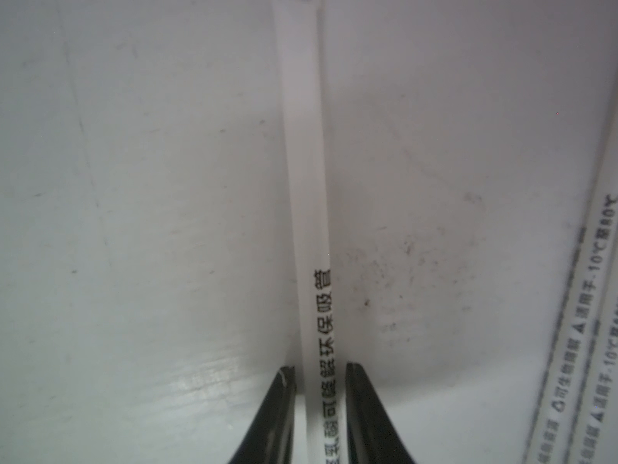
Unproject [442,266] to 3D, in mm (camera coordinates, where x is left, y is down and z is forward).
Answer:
(-45, 11, 87)

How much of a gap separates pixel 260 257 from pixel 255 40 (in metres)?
0.060

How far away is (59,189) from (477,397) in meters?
0.156

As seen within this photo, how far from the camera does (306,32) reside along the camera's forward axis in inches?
2.94

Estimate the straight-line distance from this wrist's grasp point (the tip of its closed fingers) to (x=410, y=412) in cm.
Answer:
3.8

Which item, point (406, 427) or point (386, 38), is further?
point (406, 427)

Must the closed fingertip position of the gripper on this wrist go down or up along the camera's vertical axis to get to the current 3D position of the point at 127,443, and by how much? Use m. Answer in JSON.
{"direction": "down", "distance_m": 0.022}

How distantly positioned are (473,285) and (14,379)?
0.161 meters

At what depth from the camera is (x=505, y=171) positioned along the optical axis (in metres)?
0.082

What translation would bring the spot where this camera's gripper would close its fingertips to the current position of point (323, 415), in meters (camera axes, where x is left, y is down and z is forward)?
(-0.003, 0.010, -0.004)

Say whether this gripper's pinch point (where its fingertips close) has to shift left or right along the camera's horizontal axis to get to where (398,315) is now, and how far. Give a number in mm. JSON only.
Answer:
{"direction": "right", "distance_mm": 29}

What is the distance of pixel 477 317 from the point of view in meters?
0.090

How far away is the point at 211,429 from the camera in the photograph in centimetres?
9.6

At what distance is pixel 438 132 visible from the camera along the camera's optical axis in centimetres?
8.0

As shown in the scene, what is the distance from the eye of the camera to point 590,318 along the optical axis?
9.0 cm

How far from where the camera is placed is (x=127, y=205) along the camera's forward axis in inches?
3.22

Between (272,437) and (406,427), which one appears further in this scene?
(406,427)

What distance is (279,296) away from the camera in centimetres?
8.8

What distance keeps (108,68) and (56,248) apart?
54 millimetres

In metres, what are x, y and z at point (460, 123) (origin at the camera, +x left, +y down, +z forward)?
(-0.047, -0.031, 0.079)

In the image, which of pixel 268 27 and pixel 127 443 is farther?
pixel 127 443

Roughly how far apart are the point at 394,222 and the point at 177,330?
80 mm

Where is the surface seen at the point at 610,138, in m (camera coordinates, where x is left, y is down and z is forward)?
(-0.095, -0.028, 0.080)

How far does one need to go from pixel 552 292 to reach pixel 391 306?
56mm

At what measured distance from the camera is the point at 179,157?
0.080 m
